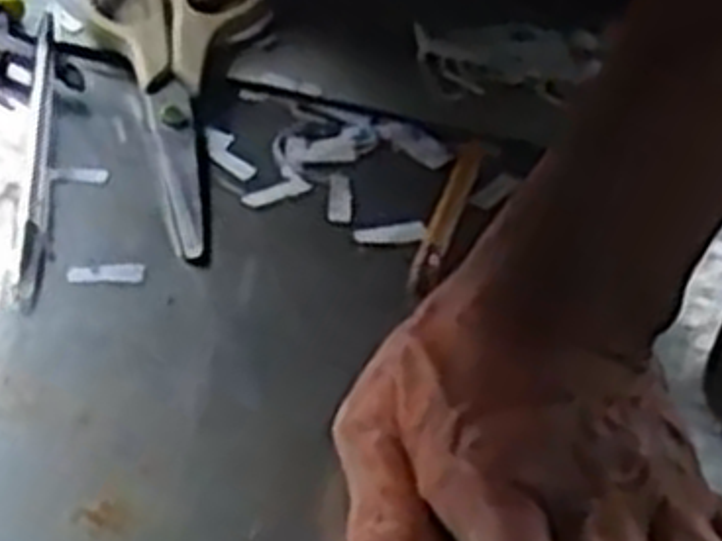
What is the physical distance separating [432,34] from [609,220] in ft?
0.472

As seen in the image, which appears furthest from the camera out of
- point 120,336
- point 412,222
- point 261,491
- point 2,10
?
point 2,10

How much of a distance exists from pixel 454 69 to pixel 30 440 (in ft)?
0.753

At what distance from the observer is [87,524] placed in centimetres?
38.9

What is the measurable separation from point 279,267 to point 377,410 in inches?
4.10

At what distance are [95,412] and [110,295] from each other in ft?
0.172

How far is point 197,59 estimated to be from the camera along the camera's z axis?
55.7cm

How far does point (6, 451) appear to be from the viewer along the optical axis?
405mm

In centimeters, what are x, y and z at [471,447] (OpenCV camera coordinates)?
(2.7, 4.4, 37.2)

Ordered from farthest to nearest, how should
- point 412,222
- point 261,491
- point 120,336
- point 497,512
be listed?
point 412,222, point 120,336, point 261,491, point 497,512

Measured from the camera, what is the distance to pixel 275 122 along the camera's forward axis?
548 mm

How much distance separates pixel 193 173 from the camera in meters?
0.512

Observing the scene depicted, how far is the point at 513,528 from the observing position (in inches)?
13.90

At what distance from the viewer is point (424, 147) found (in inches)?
21.46

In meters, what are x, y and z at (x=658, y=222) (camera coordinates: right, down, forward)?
(0.082, -0.013, 0.433)

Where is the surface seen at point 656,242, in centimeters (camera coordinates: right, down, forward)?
(8.2, -0.8, 43.4)

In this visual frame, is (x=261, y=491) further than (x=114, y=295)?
No

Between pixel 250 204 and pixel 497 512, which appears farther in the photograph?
pixel 250 204

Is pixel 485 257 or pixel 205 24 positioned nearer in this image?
pixel 485 257

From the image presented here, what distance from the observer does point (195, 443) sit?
419 mm

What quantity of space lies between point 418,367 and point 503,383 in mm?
23

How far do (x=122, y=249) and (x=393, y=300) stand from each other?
90 mm

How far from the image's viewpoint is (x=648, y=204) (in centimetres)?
43.1
